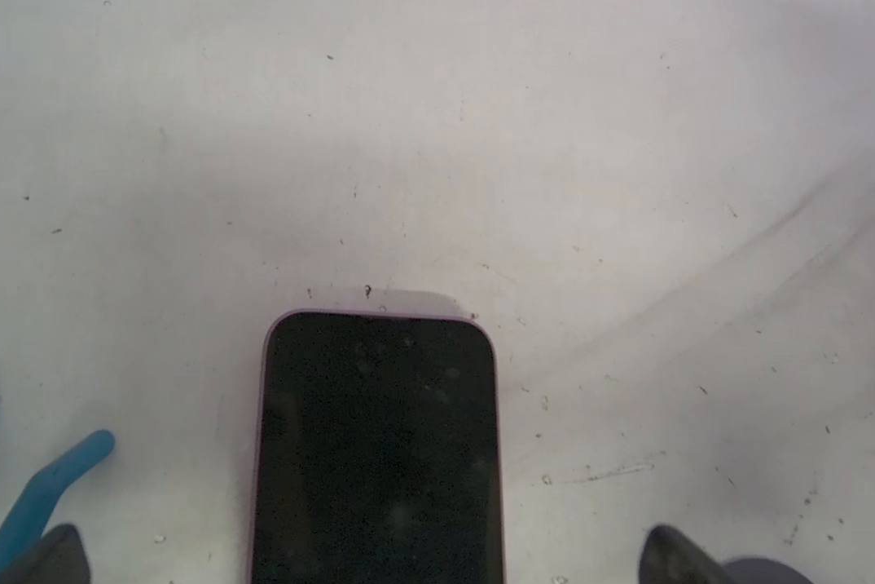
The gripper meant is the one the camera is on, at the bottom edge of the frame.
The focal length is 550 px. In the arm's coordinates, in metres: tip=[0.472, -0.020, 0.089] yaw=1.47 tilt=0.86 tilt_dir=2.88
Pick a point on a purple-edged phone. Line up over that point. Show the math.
Purple-edged phone: pixel (374, 425)
Going straight down, the gripper lands at: (330, 528)
Gap right in the image ≈ 0.013 m
Gap up in the image ≈ 0.025 m
Image right, in the arm's axes = (cos(yaw), sin(yaw)) = (cos(1.47), sin(1.47)) = (0.101, 0.995)
Image up, in the arm's axes = (-sin(yaw), cos(yaw)) = (-0.995, 0.101)
Move = gap right · image right + gap up · image up = 0.013 · (0.101, 0.995) + 0.025 · (-0.995, 0.101) = (-0.024, 0.015) m
New position = tip + move = (0.472, -0.020) + (-0.024, 0.015) = (0.448, -0.005) m
Length of the move = √((-0.024)² + 0.015²) = 0.028 m
Lined up before the move (within 0.02 m)? 0.028 ≥ 0.02, so no
